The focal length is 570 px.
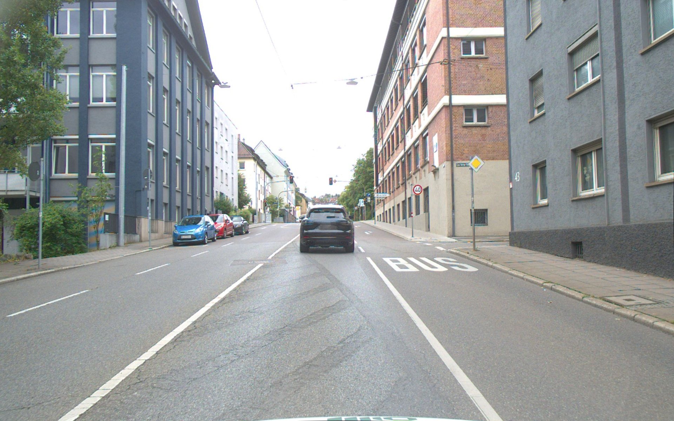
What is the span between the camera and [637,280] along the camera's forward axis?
35.3ft

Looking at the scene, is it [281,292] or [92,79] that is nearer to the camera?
[281,292]

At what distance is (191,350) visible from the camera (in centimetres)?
622

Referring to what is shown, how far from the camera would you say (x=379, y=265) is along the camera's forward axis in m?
15.5

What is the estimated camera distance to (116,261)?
20202 mm

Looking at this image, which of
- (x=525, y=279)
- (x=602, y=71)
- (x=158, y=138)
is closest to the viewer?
(x=525, y=279)

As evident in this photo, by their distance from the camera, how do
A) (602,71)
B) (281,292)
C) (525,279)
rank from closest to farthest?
1. (281,292)
2. (525,279)
3. (602,71)

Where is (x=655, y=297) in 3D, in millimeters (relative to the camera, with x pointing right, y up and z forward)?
(4965, -1364, 8990)

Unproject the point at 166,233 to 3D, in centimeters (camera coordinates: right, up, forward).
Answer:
(-1097, -155, 3542)

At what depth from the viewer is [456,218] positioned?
103 ft

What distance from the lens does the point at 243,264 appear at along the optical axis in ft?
53.0

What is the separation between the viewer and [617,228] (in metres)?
12.9

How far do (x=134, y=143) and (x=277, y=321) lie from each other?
26.1 meters

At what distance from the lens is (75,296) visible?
1112 cm

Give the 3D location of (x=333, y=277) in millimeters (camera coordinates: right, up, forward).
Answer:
(-205, -1523, 12910)

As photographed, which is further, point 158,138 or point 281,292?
point 158,138

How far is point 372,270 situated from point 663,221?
6.54 m

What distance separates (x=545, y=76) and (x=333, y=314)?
39.5ft

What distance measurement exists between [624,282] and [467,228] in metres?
20.9

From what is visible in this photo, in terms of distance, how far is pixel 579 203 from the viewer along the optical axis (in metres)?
14.9

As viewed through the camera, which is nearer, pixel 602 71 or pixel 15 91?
pixel 602 71

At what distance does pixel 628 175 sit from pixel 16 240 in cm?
2918

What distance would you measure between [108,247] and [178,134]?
14503 mm
